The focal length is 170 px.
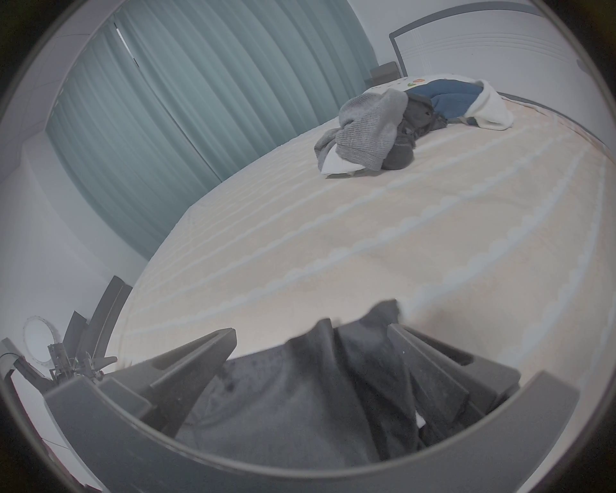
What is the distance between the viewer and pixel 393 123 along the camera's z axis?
0.23 m

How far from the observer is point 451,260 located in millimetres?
118

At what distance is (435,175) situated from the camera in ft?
0.62

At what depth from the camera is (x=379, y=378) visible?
8.8 centimetres

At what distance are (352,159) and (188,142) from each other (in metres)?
1.60

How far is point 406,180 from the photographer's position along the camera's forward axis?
211 mm

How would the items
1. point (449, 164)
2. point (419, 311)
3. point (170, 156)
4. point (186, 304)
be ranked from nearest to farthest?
point (419, 311) < point (449, 164) < point (186, 304) < point (170, 156)

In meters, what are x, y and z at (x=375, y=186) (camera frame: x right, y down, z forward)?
(0.103, -0.091, 0.233)

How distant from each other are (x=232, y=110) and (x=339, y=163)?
1.37 m

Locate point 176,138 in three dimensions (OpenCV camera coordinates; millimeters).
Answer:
(-1149, -945, 1059)

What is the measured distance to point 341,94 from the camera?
3.554 ft

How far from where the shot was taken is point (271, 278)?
0.20 metres

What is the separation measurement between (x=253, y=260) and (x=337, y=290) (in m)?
0.15

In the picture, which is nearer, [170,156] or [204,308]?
[204,308]

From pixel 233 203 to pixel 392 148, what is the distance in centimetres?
49.2

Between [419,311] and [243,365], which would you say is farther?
[243,365]

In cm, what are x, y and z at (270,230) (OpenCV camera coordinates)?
(-6.4, -2.8, 28.4)

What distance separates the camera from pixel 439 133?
0.26 m

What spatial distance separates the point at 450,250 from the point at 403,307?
7.1 centimetres

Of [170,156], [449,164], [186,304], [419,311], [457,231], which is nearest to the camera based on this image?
[419,311]

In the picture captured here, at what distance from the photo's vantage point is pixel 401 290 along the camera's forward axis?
0.413ft

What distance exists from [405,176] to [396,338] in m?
0.23

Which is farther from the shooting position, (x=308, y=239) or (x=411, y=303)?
(x=308, y=239)
